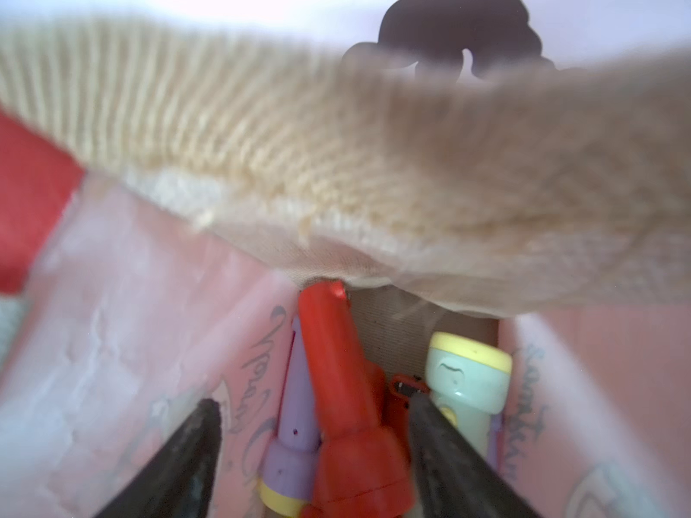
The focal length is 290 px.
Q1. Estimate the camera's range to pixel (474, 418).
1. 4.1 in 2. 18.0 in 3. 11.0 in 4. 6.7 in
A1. 4

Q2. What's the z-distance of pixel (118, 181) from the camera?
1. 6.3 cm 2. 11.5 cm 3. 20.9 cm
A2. 1

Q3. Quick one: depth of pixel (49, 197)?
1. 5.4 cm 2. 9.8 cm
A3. 1

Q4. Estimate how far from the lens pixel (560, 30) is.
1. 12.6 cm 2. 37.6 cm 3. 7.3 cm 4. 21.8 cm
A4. 4

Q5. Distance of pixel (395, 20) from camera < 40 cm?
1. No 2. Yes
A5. 2

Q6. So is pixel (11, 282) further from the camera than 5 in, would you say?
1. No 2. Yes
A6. 1

